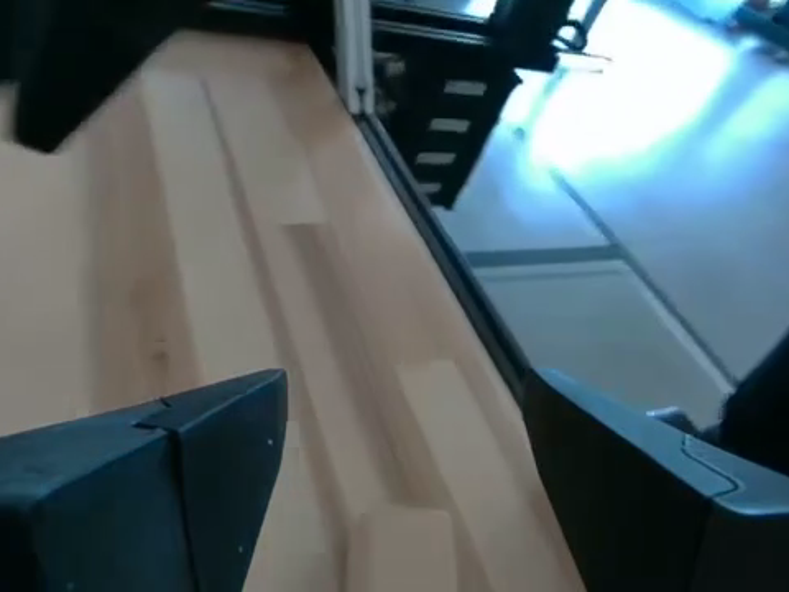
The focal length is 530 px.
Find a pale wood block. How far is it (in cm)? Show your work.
Location: (401, 550)
Opposite edges: (349, 549), (454, 549)
Span in pixels = 454 - 349 = 105 px
Real span ≈ 4.0 cm
Distance = focal length * real span / span in pixels = 530 * 4.0 / 105 = 20.2 cm
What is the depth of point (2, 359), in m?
0.201
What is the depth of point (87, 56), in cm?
12.0
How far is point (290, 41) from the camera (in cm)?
45.3
